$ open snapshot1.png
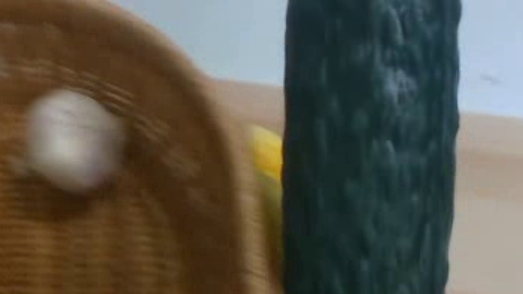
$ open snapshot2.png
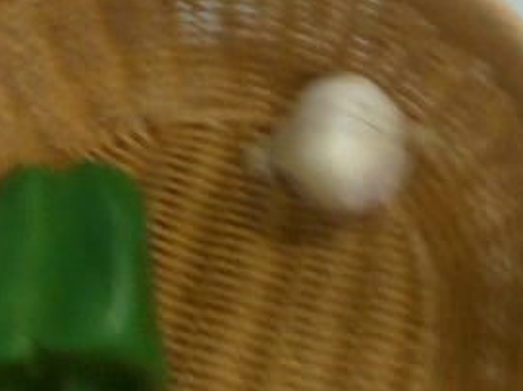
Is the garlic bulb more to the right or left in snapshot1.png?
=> left
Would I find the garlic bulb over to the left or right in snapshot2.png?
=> right
